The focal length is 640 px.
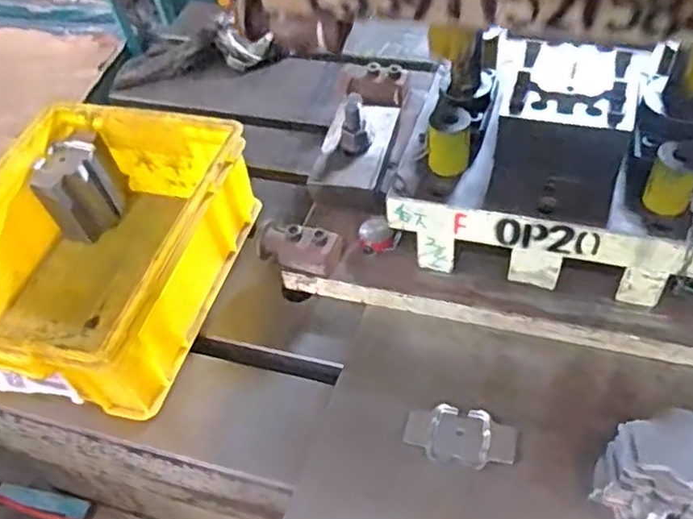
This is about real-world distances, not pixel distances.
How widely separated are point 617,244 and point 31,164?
69.0 cm

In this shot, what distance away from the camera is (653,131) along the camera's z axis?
636 mm

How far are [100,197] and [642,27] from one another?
658 millimetres

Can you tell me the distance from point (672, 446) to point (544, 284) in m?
0.227

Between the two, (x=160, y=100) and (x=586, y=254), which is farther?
(x=160, y=100)

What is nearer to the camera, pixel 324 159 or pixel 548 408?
pixel 548 408

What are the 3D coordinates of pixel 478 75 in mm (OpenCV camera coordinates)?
(141, -192, 691)

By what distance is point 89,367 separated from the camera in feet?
1.937

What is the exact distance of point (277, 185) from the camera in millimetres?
869

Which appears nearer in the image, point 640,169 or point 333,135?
point 640,169

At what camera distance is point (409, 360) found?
2.185 ft

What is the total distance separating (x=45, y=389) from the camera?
71.6cm

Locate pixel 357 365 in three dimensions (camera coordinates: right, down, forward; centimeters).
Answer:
(1.3, 11.4, 66.7)

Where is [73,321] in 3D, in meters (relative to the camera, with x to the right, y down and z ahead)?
(-0.330, 0.079, 0.785)

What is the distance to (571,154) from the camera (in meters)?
0.622

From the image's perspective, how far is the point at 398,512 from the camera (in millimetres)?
573

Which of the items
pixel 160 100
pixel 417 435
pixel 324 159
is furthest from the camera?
pixel 160 100

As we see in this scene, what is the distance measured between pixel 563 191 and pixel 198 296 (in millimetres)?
420

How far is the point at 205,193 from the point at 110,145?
0.212 metres

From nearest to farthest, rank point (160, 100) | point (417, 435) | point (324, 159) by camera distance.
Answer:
point (417, 435) < point (324, 159) < point (160, 100)

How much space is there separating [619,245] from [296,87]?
641 mm

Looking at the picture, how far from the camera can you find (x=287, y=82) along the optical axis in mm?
1080

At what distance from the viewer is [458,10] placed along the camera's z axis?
497 millimetres
